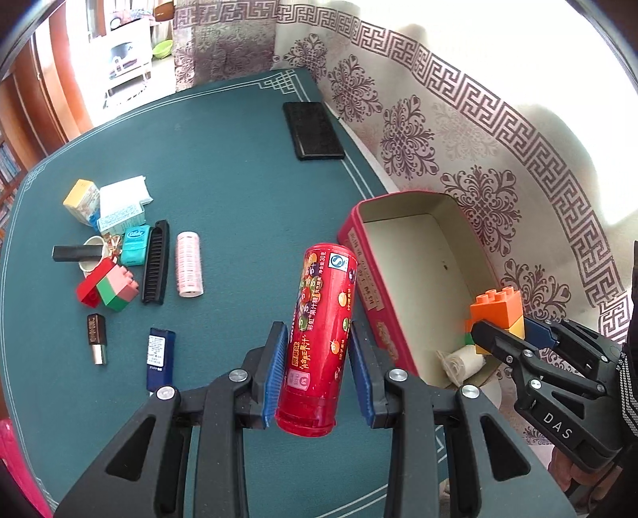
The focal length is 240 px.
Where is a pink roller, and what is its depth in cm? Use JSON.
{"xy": [187, 247], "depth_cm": 23.7}
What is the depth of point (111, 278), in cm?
19.8
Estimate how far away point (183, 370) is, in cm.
21.0
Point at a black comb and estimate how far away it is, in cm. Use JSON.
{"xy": [156, 267], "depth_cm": 23.1}
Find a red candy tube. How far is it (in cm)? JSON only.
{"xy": [306, 409], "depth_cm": 9.3}
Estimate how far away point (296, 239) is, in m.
0.290
